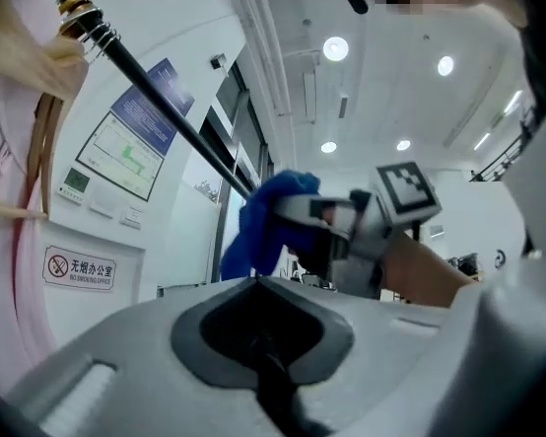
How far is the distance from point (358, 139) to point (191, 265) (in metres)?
5.589

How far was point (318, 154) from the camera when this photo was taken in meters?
5.098

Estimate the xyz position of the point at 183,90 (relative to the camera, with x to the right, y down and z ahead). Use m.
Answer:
(-0.470, -0.692, 0.552)

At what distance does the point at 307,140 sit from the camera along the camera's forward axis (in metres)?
4.513

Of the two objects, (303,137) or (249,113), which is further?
(303,137)

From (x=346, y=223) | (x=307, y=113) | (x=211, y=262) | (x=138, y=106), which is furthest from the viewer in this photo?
(x=307, y=113)

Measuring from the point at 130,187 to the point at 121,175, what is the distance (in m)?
0.055

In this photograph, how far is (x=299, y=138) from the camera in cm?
445.8

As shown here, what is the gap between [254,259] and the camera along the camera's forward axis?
0.588 ft

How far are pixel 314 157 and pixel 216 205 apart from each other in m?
4.805

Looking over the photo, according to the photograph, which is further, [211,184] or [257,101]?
[257,101]

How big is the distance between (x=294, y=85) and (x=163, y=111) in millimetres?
4096

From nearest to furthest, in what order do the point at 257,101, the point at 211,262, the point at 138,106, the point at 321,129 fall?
the point at 138,106 → the point at 211,262 → the point at 257,101 → the point at 321,129

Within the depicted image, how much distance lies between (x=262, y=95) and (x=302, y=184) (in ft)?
11.251

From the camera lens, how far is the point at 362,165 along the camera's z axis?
525.9 centimetres

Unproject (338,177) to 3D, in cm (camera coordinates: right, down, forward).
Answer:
(247.6, -151.8, 526.8)

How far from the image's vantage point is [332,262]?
0.495 feet

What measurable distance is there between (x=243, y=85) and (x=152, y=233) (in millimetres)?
3233

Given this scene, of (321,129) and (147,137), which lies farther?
(321,129)

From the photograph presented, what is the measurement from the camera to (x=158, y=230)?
512 millimetres

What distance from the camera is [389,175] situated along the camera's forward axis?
12.4 centimetres

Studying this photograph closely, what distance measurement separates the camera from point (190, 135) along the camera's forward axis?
0.216 m

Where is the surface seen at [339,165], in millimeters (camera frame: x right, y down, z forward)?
(2656, -2060, 5458)
